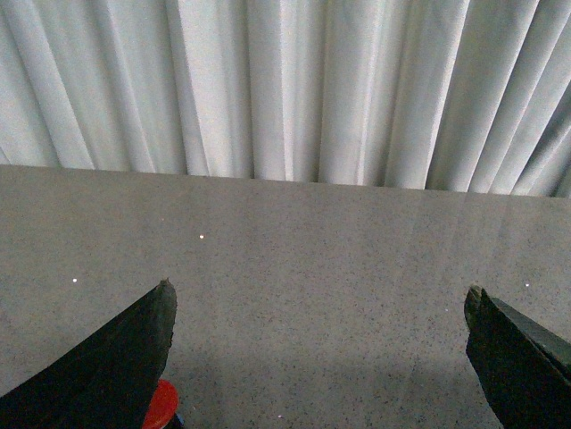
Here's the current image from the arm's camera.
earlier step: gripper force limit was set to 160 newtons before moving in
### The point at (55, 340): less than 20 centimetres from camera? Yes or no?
no

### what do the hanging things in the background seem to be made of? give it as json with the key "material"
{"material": "fabric"}

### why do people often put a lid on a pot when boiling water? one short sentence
it keeps the heat in so the water boils faster.

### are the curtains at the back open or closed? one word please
closed

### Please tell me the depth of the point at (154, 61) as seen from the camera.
approx. 61.4 centimetres

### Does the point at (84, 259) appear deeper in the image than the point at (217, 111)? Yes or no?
no

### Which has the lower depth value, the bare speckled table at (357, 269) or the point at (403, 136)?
the bare speckled table at (357, 269)

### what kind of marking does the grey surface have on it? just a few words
small pale specks

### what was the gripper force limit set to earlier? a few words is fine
160 newtons

